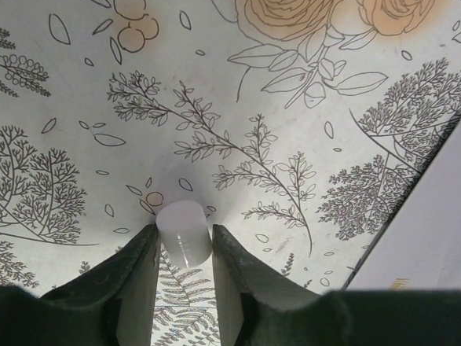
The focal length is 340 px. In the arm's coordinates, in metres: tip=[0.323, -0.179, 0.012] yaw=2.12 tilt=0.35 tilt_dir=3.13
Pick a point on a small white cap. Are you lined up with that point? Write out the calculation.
Small white cap: pixel (184, 220)
Going straight down, the gripper lands at: (183, 230)
Error right in the picture ≈ -0.001 m
Error up in the picture ≈ 0.011 m
Picture right, in the arm's axes = (cos(yaw), sin(yaw)) = (cos(2.12), sin(2.12)) = (-0.522, 0.853)
Picture up, in the arm's axes = (-sin(yaw), cos(yaw)) = (-0.853, -0.522)
Move = error right · picture right + error up · picture up = -0.001 · (-0.522, 0.853) + 0.011 · (-0.853, -0.522) = (-0.009, -0.007) m
Target = tip + move = (0.323, -0.179) + (-0.009, -0.007) = (0.314, -0.186) m
Length of the move = √((-0.009)² + (-0.007)²) = 0.011 m
Lined up (within 0.02 m)? 0.011 < 0.02, so yes
